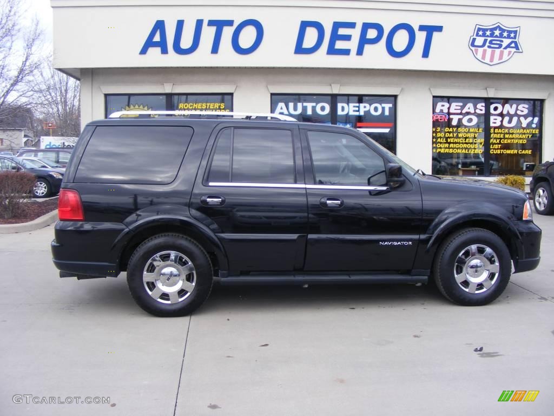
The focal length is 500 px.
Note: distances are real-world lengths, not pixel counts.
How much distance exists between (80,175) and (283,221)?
209 cm

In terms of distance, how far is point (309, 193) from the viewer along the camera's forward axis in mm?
5078

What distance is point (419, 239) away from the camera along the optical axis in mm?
5180

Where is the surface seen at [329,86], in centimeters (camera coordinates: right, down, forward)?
(136, -315, 1302)

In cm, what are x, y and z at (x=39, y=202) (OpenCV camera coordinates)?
(-625, -14, 1314)

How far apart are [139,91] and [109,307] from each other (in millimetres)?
8654

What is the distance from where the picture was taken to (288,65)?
1238cm

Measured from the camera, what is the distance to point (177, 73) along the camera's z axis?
42.2 feet

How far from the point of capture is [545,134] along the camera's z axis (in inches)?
553

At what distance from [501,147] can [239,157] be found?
36.6 feet

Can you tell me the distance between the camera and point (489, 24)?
12.9 m

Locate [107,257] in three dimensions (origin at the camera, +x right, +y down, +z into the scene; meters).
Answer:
(-1.69, 0.49, 4.99)

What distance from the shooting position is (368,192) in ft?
16.9

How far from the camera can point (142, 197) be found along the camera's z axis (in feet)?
16.3

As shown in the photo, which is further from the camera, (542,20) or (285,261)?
(542,20)

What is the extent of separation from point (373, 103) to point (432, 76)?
5.72 feet

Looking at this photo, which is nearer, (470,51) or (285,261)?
(285,261)

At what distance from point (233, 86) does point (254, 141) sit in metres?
8.08

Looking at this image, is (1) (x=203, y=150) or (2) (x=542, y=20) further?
(2) (x=542, y=20)

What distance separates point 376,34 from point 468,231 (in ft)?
28.0

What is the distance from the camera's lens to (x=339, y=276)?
521 centimetres
